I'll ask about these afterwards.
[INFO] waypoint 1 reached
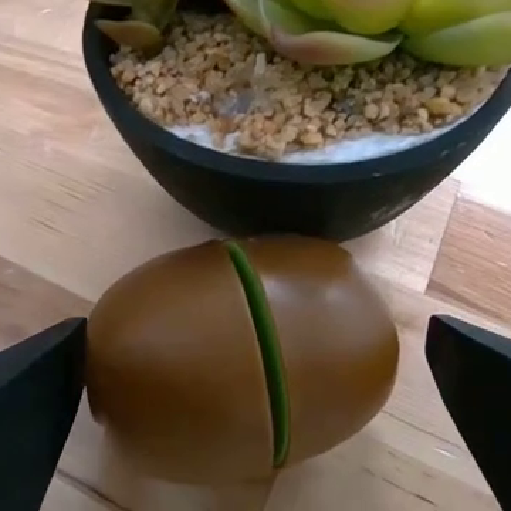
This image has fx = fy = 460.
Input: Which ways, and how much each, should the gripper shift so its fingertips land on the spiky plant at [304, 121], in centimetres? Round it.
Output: 0 right, then 5 up, then 1 back
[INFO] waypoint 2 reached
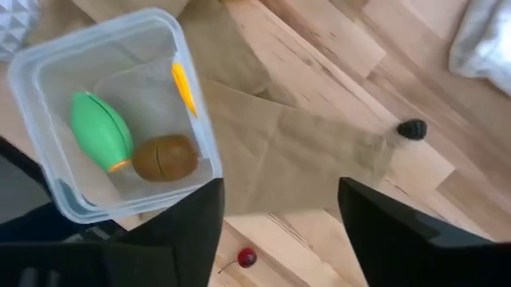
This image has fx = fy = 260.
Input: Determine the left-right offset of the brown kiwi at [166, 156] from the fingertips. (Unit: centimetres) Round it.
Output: 10 left
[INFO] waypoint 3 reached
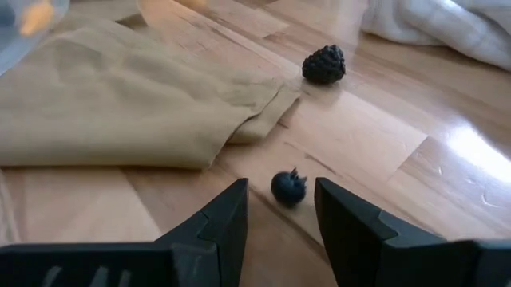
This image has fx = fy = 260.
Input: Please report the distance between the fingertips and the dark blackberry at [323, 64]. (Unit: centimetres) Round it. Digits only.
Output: 9
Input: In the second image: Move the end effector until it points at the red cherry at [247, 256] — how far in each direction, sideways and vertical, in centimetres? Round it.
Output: 3 left, then 19 down
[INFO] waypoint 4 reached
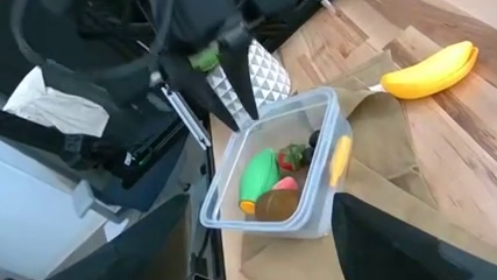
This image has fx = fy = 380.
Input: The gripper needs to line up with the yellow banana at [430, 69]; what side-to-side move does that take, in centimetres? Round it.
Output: 19 right
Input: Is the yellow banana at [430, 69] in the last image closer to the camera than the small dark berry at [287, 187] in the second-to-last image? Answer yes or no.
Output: no
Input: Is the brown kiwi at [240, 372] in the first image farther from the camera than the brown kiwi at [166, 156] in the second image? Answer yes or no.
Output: no
